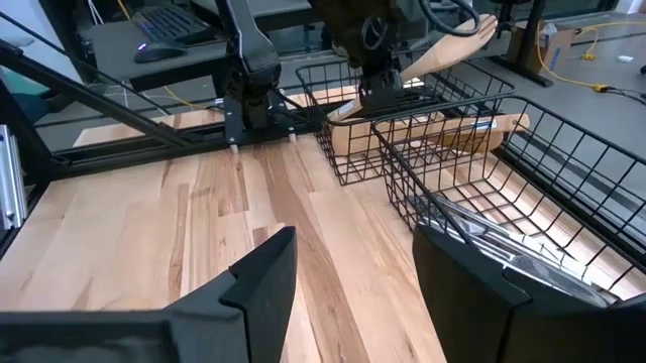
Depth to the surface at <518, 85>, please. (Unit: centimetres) Looks like 281.2 cm.
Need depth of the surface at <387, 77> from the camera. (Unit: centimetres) 40.6 cm from the camera.
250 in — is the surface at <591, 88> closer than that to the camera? yes
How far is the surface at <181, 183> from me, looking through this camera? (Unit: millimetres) Around 525 mm.
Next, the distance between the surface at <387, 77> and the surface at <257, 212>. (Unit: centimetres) Close to 25.2 cm.
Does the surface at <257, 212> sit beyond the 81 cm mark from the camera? no
